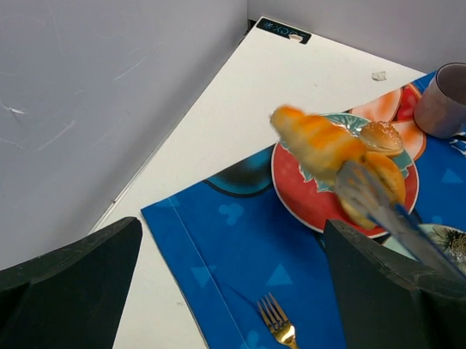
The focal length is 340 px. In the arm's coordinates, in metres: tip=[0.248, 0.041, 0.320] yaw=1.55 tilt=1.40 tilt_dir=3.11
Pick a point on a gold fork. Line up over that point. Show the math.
Gold fork: at (273, 315)
Where the gripper would land: (225, 322)
Gap right in the image ~ 0.059 m
Gap up in the image ~ 0.009 m
Image right, in the arm's axes = (cos(yaw), sin(yaw)) = (cos(1.55), sin(1.55)) = (0.021, 1.000)
Image up, in the arm's axes = (-sin(yaw), cos(yaw)) = (-1.000, 0.021)
Move = gap right * image right + gap up * image up = 0.059 * (0.021, 1.000) + 0.009 * (-1.000, 0.021) = (-0.008, 0.059) m
Target = tip + move = (0.248, 0.041) + (-0.008, 0.059) = (0.240, 0.100) m
Length of the move = sqrt((-0.008)**2 + 0.059**2) = 0.060 m
Already lined up (within 0.02 m)? 0.060 >= 0.02, so no
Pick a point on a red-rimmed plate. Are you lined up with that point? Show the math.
Red-rimmed plate: at (307, 197)
Where the gripper would land: (225, 322)
Gap right in the image ~ 0.113 m
Gap up in the image ~ 0.169 m
Image right, in the arm's axes = (cos(yaw), sin(yaw)) = (cos(1.55), sin(1.55)) = (0.021, 1.000)
Image up, in the arm's axes = (-sin(yaw), cos(yaw)) = (-1.000, 0.021)
Move = gap right * image right + gap up * image up = 0.113 * (0.021, 1.000) + 0.169 * (-1.000, 0.021) = (-0.167, 0.117) m
Target = tip + move = (0.248, 0.041) + (-0.167, 0.117) = (0.081, 0.158) m
Length of the move = sqrt((-0.167)**2 + 0.117**2) = 0.204 m
Lined up (within 0.02 m)? 0.204 >= 0.02, so no
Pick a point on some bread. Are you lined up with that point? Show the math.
Bread: at (380, 136)
Where the gripper would land: (225, 322)
Gap right in the image ~ 0.207 m
Gap up in the image ~ 0.235 m
Image right, in the arm's axes = (cos(yaw), sin(yaw)) = (cos(1.55), sin(1.55)) = (0.021, 1.000)
Image up, in the arm's axes = (-sin(yaw), cos(yaw)) = (-1.000, 0.021)
Move = gap right * image right + gap up * image up = 0.207 * (0.021, 1.000) + 0.235 * (-1.000, 0.021) = (-0.231, 0.212) m
Target = tip + move = (0.248, 0.041) + (-0.231, 0.212) = (0.017, 0.253) m
Length of the move = sqrt((-0.231)**2 + 0.212**2) = 0.314 m
Lined up (within 0.02 m)? 0.314 >= 0.02, so no
